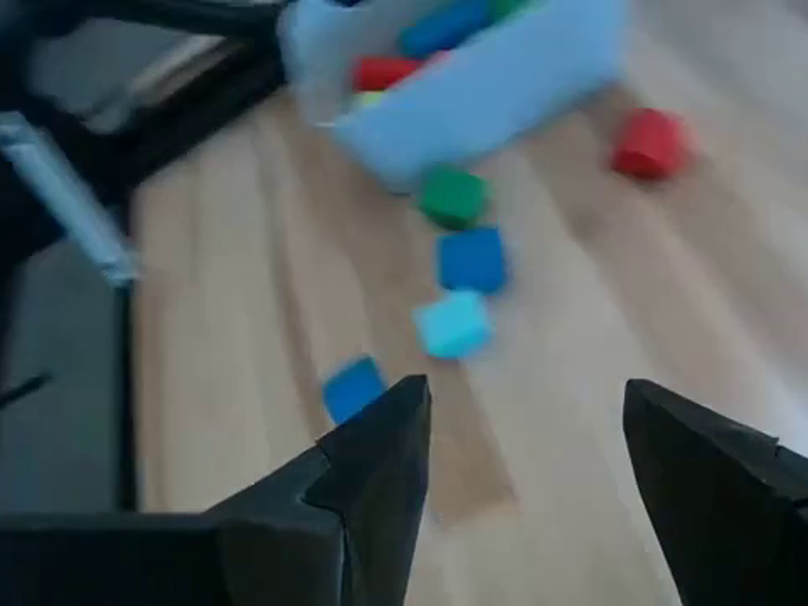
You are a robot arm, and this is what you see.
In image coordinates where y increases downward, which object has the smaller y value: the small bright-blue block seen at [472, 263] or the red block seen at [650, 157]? The red block
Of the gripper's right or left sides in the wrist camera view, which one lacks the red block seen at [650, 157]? Left
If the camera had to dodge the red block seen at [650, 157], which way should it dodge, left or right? Left
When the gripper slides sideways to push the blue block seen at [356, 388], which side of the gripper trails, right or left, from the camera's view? Right
